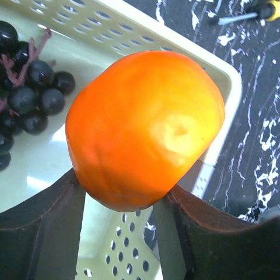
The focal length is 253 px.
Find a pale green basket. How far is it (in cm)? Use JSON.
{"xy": [206, 55], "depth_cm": 15.3}
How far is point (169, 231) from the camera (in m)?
0.093
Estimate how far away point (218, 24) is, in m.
0.246
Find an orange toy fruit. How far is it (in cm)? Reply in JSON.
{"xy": [144, 128], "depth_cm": 8.8}
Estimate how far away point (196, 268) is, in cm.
6.4
